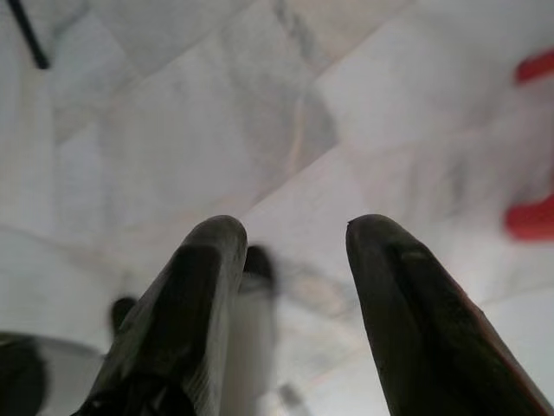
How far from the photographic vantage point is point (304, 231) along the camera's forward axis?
640 millimetres

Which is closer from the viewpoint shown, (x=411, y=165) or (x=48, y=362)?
(x=48, y=362)

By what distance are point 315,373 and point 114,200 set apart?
0.49 meters

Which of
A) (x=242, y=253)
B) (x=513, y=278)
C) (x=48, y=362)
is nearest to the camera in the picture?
(x=242, y=253)

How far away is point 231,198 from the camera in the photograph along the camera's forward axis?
2.138ft

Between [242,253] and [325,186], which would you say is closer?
[242,253]

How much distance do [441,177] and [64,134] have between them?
0.73 metres

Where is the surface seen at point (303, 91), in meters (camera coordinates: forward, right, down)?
(0.659, 0.055, -0.217)

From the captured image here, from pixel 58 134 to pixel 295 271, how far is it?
538 mm

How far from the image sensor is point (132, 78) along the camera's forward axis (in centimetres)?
68.4

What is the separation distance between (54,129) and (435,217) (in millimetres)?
755

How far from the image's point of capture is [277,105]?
0.66 m

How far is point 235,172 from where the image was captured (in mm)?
655

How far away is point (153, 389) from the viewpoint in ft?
0.21

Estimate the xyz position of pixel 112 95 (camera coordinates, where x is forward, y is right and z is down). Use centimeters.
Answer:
(68.5, -31.8, -21.7)

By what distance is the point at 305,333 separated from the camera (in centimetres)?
62.6

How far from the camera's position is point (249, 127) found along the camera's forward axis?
0.66m

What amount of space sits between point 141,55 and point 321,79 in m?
0.36

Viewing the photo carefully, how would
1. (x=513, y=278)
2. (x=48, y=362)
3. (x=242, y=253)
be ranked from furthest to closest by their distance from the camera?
(x=513, y=278) > (x=48, y=362) > (x=242, y=253)

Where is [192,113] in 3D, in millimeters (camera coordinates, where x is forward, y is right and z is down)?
(668, -157, -176)

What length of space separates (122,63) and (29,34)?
16.9 centimetres

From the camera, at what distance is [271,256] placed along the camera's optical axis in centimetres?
63.9
